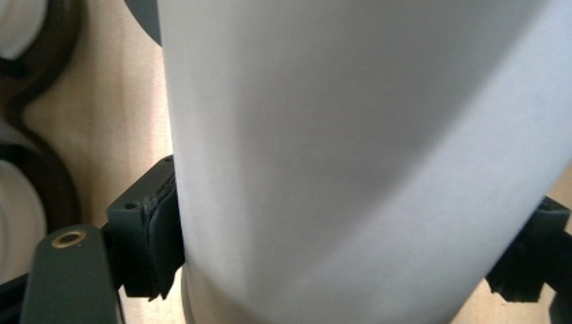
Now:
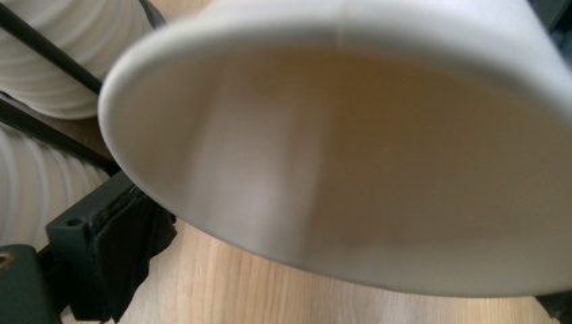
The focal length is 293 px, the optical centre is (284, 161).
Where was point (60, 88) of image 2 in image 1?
out of view
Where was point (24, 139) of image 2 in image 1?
out of view
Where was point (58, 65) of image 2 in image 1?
out of view
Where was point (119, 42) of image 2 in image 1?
out of view
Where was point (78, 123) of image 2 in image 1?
out of view
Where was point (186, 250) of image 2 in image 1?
hidden
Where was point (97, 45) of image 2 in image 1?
out of view
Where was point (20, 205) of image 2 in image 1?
out of view
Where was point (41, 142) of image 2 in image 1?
out of view
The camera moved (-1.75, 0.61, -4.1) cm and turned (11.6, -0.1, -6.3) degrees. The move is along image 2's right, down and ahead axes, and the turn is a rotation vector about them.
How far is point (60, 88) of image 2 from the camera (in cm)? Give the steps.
In image 1: out of view, so can't triangulate
Estimated depth ~ 14.1 cm
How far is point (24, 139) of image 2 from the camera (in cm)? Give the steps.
In image 1: out of view, so can't triangulate
Estimated depth ~ 10.7 cm
